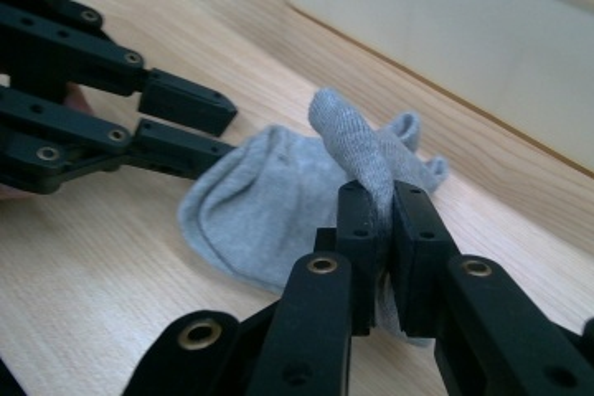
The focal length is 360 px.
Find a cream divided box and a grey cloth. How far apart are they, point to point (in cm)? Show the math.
Cream divided box: pixel (579, 70), depth ~ 14.0 cm
Grey cloth: pixel (256, 207), depth ~ 15.3 cm
Offset in the image plane ~ 14.1 cm
Depth offset = 15.3 - 14.0 = 1.3 cm
Total distance = sqrt(offset in the image plane**2 + depth offset**2) = sqrt(14.1**2 + 1.3**2) = 14.2 cm
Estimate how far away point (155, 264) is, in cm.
15.3
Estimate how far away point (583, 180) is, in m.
0.17
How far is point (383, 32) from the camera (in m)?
0.20
